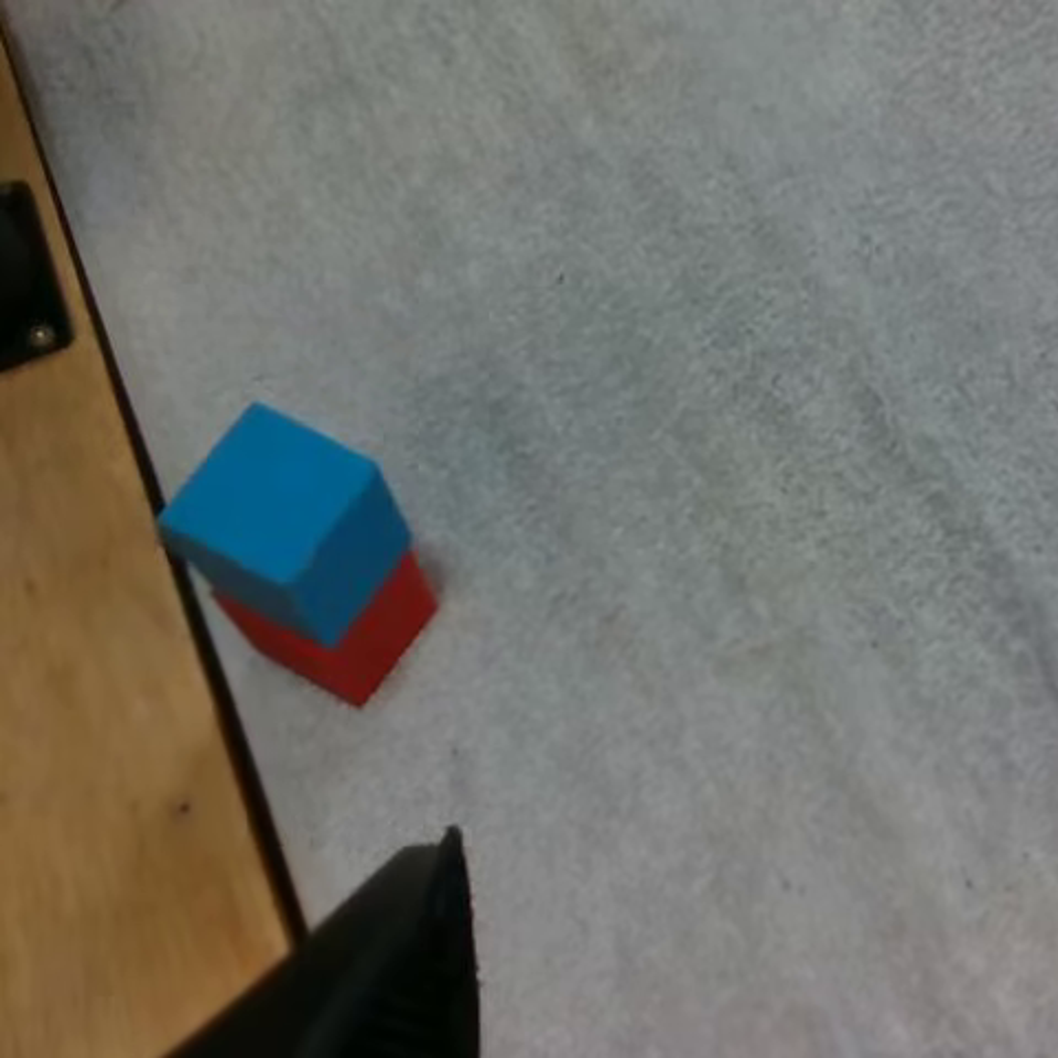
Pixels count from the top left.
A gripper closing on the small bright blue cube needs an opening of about 53 millimetres.
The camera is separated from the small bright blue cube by 323 millimetres.
